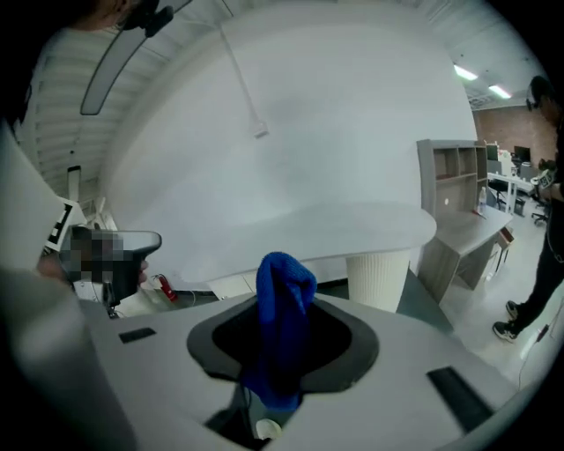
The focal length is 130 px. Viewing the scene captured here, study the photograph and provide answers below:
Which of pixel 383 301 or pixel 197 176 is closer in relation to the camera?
pixel 383 301

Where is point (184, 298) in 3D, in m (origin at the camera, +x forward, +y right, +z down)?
(1.526, -1.447, 1.072)

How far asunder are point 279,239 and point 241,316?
1.781ft

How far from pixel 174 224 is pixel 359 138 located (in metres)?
1.70

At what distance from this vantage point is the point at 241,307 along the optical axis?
0.245 feet

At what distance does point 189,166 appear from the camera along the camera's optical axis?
881mm

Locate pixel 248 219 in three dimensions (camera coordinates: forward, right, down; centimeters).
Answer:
(98.3, -27.0, -3.8)

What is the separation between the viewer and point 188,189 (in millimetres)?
961

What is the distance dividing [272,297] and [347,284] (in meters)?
1.24

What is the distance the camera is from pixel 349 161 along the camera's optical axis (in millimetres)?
723

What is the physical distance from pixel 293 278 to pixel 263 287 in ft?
0.07

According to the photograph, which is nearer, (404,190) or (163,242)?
(404,190)

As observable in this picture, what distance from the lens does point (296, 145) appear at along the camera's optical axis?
2.421 feet

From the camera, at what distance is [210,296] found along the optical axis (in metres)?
1.44

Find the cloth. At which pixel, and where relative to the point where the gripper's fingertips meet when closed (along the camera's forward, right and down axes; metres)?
(285, 291), offset (-0.021, 0.008, -0.007)

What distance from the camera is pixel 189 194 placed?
0.97m

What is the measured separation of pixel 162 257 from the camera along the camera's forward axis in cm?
136.1

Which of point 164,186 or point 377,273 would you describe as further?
point 164,186
